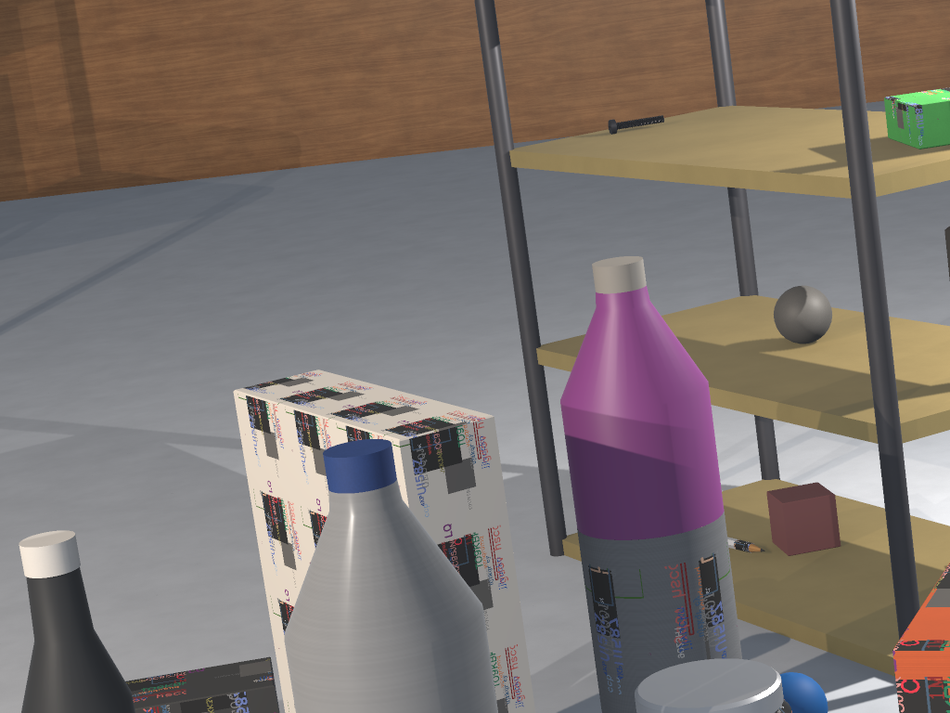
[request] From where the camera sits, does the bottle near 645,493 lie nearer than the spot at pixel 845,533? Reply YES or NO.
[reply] YES.
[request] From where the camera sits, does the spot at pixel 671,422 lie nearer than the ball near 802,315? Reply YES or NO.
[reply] YES.
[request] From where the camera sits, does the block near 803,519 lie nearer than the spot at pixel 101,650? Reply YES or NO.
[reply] NO.
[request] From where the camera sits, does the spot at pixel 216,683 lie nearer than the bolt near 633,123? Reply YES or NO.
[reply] YES.
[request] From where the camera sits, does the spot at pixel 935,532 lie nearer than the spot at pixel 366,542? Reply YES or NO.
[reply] NO.
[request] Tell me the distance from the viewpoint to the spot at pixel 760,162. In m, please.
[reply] 1.64 metres.
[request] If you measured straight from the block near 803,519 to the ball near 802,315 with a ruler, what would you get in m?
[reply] 0.16 metres.
